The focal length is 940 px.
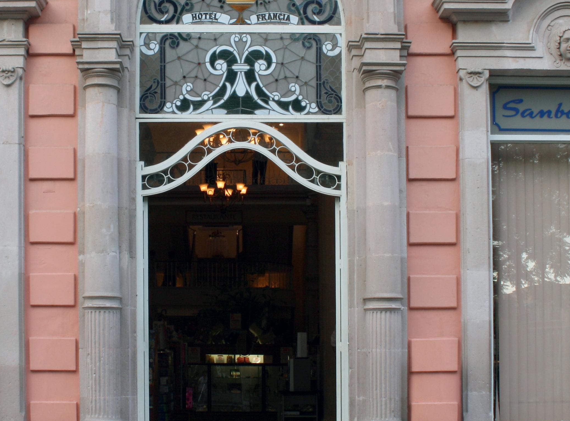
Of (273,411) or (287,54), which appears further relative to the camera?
(273,411)

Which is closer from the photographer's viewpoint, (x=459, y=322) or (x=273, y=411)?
(x=459, y=322)

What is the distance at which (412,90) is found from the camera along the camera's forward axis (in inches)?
345

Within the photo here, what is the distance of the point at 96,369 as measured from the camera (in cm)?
841

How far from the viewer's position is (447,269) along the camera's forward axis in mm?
8773

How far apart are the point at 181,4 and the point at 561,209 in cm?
415

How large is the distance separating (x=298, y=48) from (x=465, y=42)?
1.57 m

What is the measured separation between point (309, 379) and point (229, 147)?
4.18 meters

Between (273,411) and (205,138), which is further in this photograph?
(273,411)

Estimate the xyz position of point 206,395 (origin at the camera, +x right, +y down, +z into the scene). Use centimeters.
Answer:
(-108, 251, 1314)

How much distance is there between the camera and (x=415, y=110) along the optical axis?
28.7ft

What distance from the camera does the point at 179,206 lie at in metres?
17.0

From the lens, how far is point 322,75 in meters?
9.03

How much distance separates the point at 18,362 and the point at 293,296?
8.01 meters

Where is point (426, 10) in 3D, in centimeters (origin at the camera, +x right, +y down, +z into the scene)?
(133, -187, 880)

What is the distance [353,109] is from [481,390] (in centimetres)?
278

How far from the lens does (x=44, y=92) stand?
857cm

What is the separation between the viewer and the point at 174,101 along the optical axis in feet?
29.3

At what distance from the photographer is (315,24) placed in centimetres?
907

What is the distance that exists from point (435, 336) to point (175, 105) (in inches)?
126

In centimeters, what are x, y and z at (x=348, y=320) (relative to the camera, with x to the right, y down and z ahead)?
(58, 101, 891)
